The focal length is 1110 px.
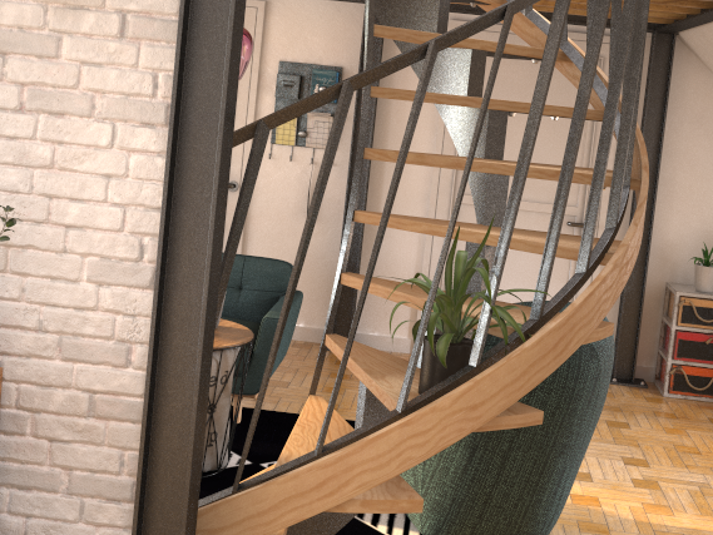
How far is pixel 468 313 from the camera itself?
11.6 ft

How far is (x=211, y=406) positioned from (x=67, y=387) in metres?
1.97

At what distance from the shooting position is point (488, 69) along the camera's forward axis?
24.2 feet

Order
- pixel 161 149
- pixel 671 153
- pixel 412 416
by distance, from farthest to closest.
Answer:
pixel 671 153 > pixel 412 416 > pixel 161 149

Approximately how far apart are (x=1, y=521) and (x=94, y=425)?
369 millimetres

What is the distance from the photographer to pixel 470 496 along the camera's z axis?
4.41 meters

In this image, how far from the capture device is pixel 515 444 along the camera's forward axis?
4315 millimetres

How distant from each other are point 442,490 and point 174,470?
1.73 m

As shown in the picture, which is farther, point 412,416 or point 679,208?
point 679,208

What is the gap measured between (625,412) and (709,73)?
2.34 metres

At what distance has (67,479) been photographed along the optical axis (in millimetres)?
3034

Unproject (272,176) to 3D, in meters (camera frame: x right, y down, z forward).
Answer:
(-0.58, -0.63, 7.64)

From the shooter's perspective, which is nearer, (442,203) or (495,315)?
(495,315)

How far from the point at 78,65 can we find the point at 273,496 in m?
1.27

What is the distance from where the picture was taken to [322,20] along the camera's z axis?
745cm

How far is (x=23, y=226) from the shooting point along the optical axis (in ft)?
9.65

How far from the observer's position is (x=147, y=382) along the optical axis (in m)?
2.87

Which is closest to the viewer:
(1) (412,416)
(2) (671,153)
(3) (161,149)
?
(3) (161,149)

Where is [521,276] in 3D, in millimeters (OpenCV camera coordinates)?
(1129, 58, 7572)

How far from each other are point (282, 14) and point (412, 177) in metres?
1.42

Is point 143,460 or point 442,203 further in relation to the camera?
point 442,203

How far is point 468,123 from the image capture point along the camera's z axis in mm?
4308

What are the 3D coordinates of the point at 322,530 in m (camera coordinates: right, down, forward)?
(-0.11, 0.83, 3.63)
